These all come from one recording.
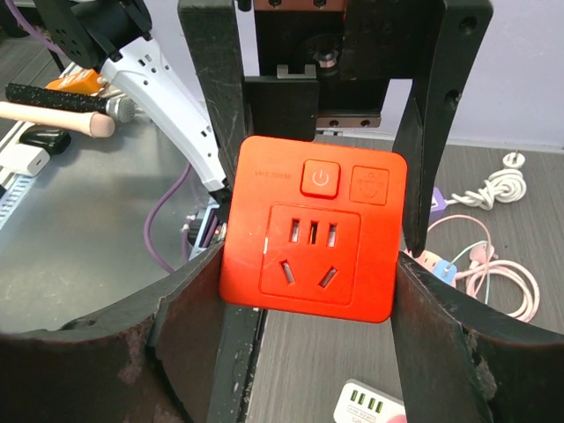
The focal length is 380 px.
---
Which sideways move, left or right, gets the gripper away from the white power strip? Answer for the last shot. Left.
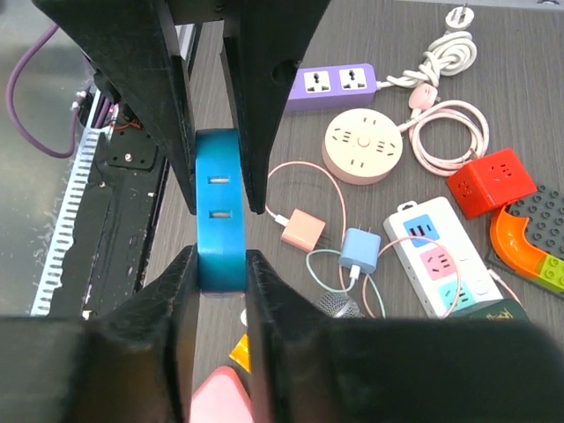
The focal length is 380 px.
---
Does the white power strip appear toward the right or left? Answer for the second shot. Right.
